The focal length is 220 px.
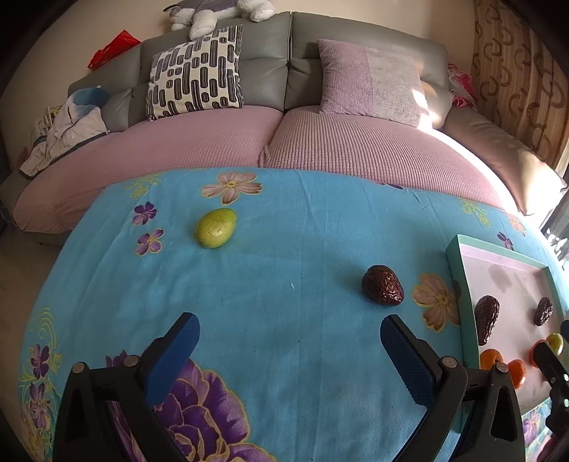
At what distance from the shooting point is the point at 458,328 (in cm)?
17.1

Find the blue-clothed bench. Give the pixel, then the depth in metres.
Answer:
(284, 319), 0.184 metres

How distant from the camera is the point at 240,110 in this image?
609mm

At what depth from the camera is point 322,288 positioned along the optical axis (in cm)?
20.4

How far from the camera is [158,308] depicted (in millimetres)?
181

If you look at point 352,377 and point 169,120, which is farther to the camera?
point 169,120

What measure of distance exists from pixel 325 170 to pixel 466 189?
0.331 metres

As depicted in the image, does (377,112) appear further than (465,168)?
Yes

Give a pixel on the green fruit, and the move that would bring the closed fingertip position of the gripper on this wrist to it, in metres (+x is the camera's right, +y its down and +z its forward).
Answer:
(215,227), offset (-0.076, -0.059, 0.088)

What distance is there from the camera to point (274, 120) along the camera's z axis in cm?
64.6

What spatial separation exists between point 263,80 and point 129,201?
0.714 metres

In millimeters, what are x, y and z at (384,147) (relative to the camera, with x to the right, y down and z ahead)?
(215, -232, 415)

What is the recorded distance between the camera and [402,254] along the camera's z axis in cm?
23.3

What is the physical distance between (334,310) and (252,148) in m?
0.404

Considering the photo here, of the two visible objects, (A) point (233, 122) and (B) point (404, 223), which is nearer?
(B) point (404, 223)

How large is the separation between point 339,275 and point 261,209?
0.423 feet

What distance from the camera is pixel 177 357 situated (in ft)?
0.258

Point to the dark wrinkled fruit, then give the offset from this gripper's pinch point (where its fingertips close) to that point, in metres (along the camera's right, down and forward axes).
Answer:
(383, 290), offset (0.086, 0.001, 0.050)

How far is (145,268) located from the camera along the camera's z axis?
0.680 ft

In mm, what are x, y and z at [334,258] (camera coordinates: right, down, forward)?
(49, 9, 227)
